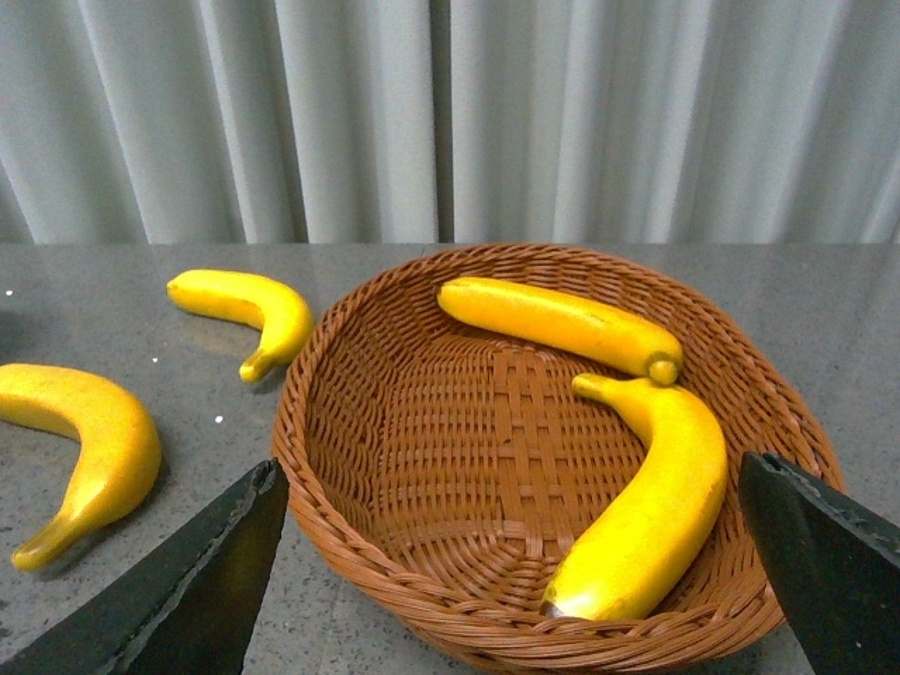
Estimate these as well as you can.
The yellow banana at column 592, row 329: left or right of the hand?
Easy: right.
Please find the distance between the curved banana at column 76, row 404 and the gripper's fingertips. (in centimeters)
Looks like 31.9 centimetres.
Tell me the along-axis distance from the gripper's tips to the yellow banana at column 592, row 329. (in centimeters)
25.1 centimetres along the approach axis.
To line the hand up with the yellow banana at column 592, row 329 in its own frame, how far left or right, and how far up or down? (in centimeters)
You'd move 8.5 centimetres right and 10.8 centimetres down.
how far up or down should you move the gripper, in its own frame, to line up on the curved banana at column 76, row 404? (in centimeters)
Go 12.3 centimetres down.
